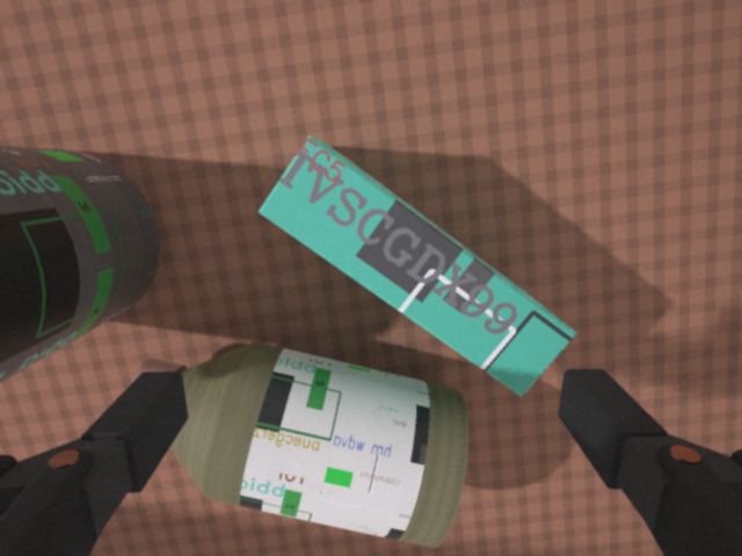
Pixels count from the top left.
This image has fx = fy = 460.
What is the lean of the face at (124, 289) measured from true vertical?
0 deg.
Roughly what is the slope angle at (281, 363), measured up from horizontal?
80 deg.
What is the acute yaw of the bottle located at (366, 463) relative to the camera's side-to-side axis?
14 deg.
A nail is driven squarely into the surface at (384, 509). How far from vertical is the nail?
5 deg.
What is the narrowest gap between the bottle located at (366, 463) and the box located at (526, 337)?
2.1 cm.
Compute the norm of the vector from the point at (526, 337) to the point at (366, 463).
6.9 cm.
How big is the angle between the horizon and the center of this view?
77 deg.
